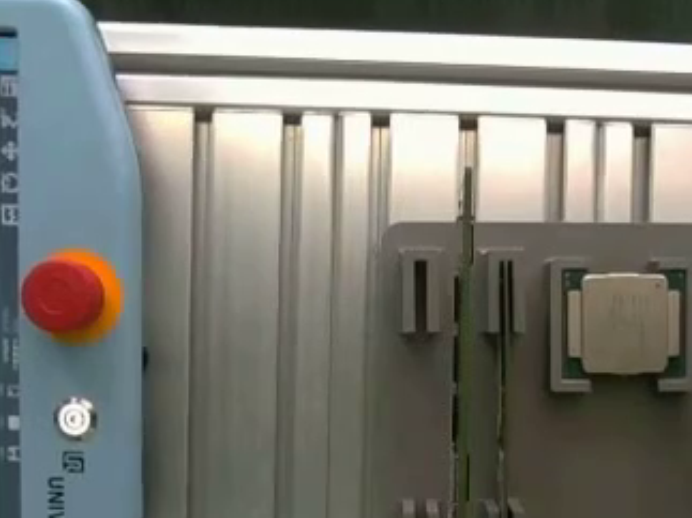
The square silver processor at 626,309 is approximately 3.8 cm in width.
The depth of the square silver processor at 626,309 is 36.6 cm.
